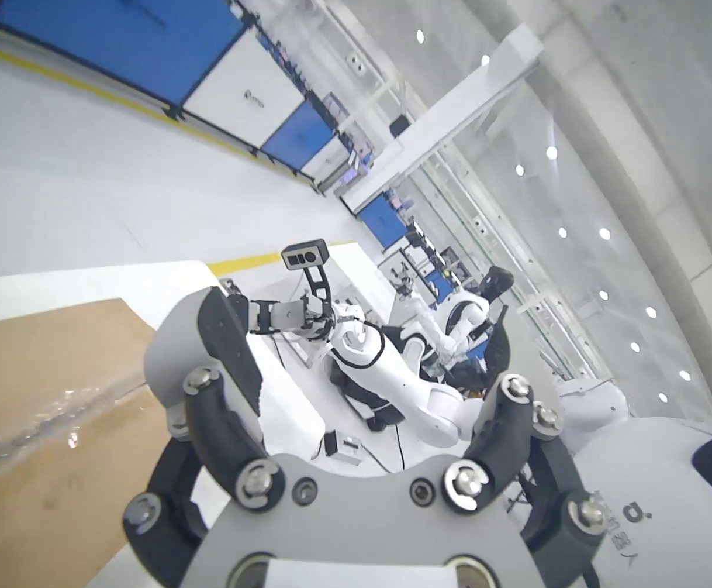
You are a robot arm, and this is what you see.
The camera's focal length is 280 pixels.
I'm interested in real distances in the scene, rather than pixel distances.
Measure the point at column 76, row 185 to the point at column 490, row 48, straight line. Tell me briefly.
Around 5.94 m, point to point.
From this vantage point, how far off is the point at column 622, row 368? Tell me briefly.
Around 6.35 m.
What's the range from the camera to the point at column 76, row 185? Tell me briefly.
1.26 m from the camera.
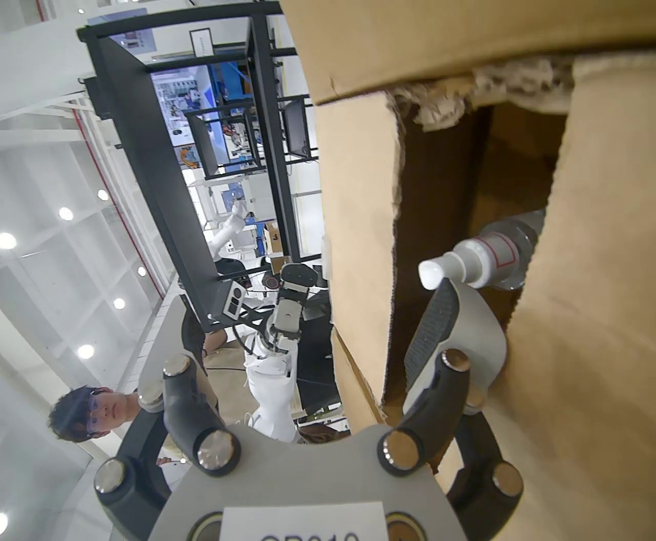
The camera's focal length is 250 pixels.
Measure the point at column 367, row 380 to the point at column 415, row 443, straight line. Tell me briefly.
Around 0.19 m, point to point.
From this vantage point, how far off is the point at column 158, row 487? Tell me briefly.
Around 0.06 m.
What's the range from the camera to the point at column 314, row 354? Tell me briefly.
0.90 m from the camera.
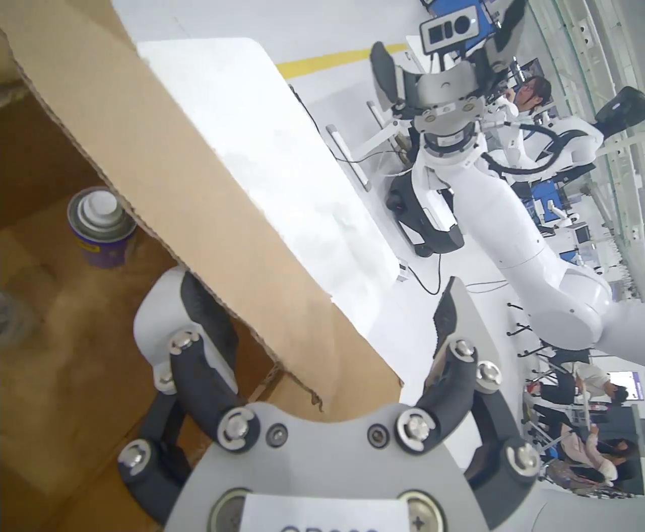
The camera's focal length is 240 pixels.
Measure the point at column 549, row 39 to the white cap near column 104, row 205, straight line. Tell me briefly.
Around 7.16 m, point to point.
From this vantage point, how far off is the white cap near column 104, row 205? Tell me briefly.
Around 0.16 m.
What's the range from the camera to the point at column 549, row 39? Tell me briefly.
3.89 m from the camera.
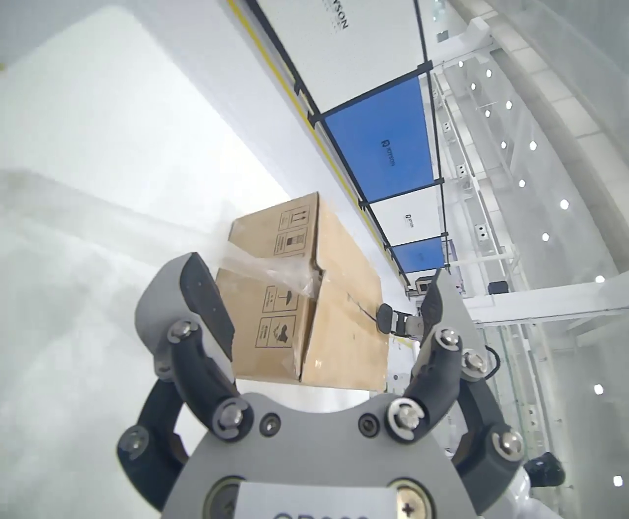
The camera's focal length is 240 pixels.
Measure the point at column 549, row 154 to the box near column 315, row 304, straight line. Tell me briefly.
Around 7.23 m, point to point.
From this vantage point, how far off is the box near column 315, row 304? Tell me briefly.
Around 0.27 m.
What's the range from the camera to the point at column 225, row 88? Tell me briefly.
1.29 m from the camera.
